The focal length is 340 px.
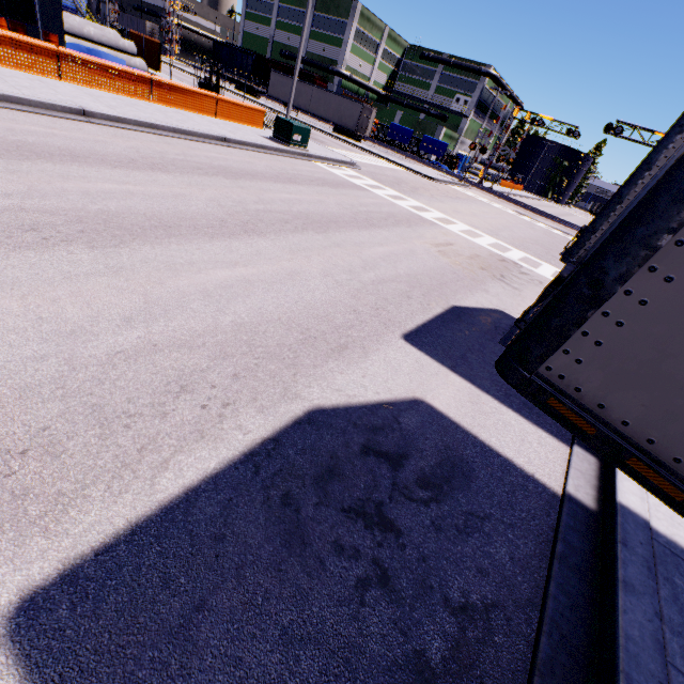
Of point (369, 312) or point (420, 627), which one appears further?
point (369, 312)

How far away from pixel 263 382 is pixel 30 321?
2428mm

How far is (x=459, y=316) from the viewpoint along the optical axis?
7.17 meters

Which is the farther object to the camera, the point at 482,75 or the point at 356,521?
the point at 482,75

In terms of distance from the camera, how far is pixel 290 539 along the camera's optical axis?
2598 millimetres

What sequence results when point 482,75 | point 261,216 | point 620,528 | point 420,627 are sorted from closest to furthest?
point 420,627
point 620,528
point 261,216
point 482,75

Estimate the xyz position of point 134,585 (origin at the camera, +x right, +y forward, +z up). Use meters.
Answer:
(-1.28, 2.10, -1.49)

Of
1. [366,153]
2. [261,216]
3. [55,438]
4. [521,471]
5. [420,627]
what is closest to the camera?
[420,627]

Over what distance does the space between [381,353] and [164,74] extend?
37417 mm

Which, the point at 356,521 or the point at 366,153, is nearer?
the point at 356,521

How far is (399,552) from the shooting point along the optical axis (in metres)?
2.78

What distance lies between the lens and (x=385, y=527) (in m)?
2.91

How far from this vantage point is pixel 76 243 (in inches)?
193

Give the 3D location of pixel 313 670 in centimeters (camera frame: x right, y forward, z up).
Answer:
(-17, 204, -196)

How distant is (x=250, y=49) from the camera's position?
202 ft

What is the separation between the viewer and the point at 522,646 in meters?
2.51

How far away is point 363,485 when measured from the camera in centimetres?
318

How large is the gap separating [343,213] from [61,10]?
1960 centimetres

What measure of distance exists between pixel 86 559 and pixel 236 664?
3.67 feet

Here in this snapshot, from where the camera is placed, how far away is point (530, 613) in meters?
2.71

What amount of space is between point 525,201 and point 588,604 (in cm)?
6091

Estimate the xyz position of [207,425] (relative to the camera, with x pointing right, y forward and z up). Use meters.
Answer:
(-1.24, 3.17, -0.78)

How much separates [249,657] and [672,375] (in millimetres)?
2657
